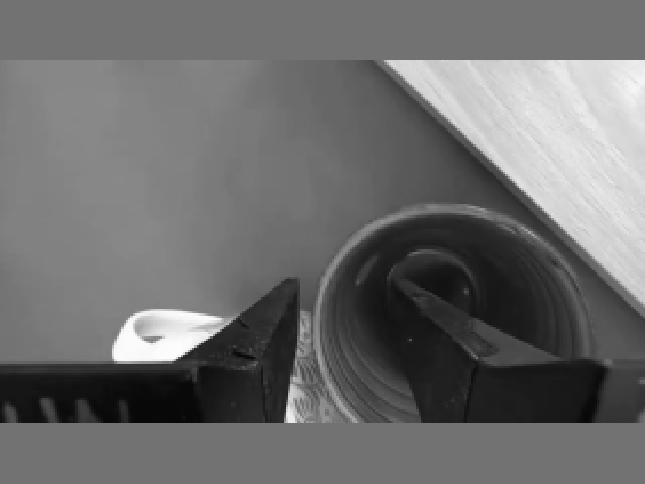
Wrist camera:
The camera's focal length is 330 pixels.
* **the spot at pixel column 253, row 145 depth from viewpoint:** 0.27 m
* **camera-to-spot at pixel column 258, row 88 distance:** 0.27 m
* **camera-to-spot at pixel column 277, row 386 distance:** 0.07 m
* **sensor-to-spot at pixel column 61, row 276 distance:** 0.33 m
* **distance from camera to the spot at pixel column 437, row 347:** 0.07 m
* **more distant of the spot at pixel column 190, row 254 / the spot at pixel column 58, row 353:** the spot at pixel column 58, row 353
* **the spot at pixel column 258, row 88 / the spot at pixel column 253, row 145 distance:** 0.05 m
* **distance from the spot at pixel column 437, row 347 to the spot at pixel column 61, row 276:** 0.39 m
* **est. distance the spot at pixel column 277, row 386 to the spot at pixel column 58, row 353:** 0.36 m
